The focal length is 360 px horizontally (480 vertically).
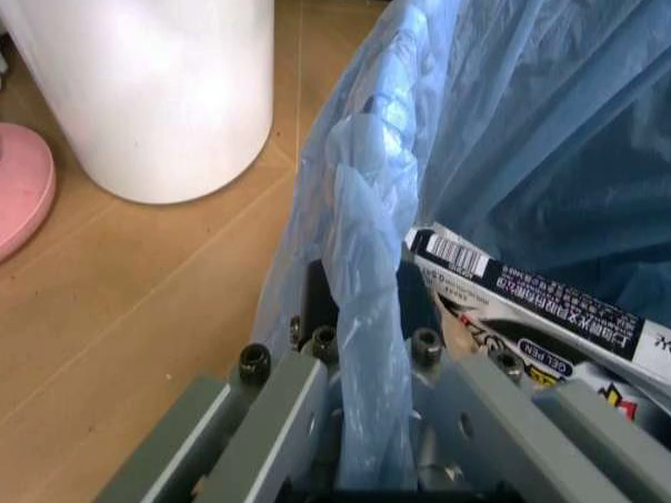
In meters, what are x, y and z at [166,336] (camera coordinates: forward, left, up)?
(0.460, 0.221, -0.084)

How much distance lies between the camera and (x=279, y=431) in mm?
69

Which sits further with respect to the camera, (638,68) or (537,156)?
(537,156)

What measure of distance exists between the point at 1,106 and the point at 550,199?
80.5 cm

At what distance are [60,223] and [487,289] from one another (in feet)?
1.908

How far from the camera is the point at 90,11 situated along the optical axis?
0.351m

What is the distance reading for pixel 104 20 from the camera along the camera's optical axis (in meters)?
0.357

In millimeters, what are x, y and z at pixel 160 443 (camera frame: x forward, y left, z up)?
(68, 34, -28)

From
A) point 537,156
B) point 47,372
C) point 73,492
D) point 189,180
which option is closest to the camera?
point 537,156

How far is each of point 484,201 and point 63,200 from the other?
590mm

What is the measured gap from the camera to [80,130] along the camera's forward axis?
0.466 m

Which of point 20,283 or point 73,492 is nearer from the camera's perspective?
point 73,492

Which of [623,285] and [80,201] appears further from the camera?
[80,201]

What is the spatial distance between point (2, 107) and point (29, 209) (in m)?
0.215

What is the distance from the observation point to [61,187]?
1.758 ft

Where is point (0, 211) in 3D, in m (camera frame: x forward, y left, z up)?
(0.492, 0.476, 0.043)

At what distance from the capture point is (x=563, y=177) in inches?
7.97

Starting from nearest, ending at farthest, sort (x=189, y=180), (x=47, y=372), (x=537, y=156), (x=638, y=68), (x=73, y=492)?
1. (x=638, y=68)
2. (x=537, y=156)
3. (x=73, y=492)
4. (x=47, y=372)
5. (x=189, y=180)

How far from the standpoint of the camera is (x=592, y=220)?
205 mm

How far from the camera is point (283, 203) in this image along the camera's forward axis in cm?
57.7

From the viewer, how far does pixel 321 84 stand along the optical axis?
0.716m

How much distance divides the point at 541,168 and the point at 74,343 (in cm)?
52.1

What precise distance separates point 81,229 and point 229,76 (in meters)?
0.280
